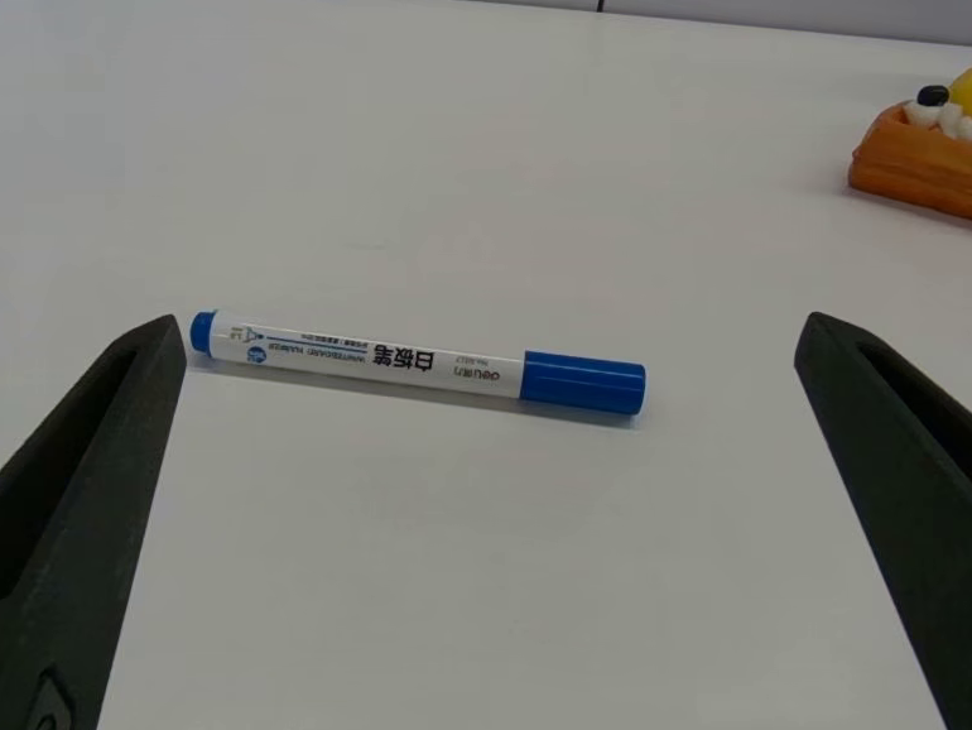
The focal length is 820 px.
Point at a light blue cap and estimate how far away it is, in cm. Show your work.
Pixel: (564, 380)
Edge pixels: (523, 373), (643, 390)
Apparent size = √((643 - 523)² + (390 - 373)²) = 121 px
Actual size ≈ 3.8 cm
Distance = focal length × actual size / apparent size = 820 × 3.8 / 121 = 25.8 cm
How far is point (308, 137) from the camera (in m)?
0.405
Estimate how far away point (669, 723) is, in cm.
18.7
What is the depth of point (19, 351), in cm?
27.1
